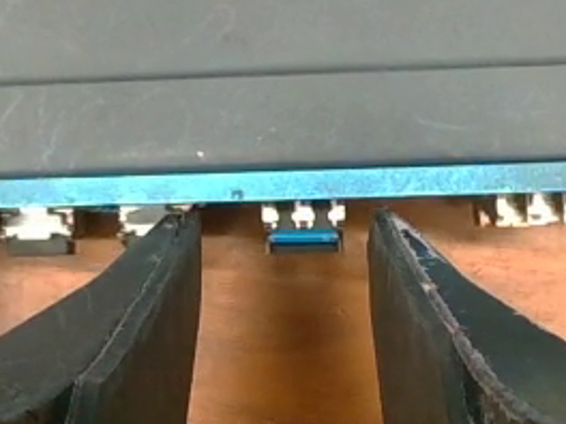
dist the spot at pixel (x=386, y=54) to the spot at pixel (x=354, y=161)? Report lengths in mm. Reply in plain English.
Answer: Straight line: 18 mm.
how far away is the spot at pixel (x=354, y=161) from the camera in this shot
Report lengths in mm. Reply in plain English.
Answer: Roughly 136 mm.
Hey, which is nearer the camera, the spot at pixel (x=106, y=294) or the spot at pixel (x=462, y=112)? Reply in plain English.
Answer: The spot at pixel (x=106, y=294).
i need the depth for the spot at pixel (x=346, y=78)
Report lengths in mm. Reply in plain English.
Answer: The depth is 136 mm.
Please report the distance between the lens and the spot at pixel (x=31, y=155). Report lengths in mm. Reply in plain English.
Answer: I'd say 139 mm.
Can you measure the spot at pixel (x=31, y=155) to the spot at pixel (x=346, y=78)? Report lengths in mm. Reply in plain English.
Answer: Around 53 mm.
